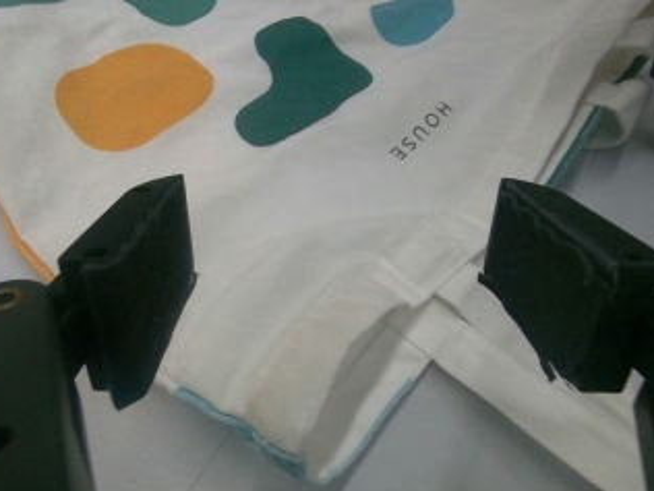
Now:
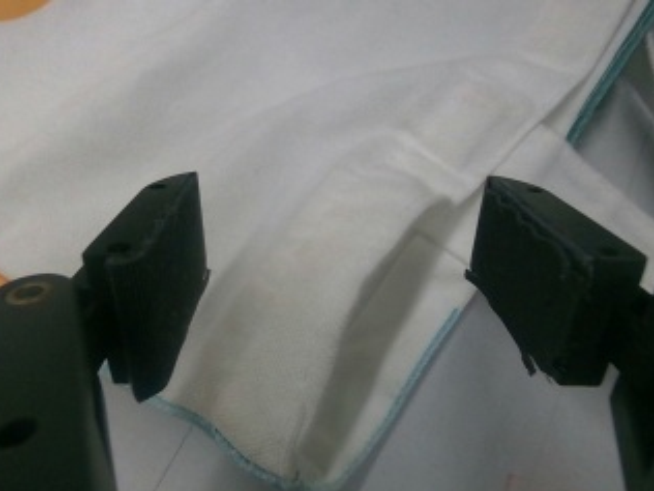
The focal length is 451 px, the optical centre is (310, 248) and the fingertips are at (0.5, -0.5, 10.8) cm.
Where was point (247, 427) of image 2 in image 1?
[274, 424]
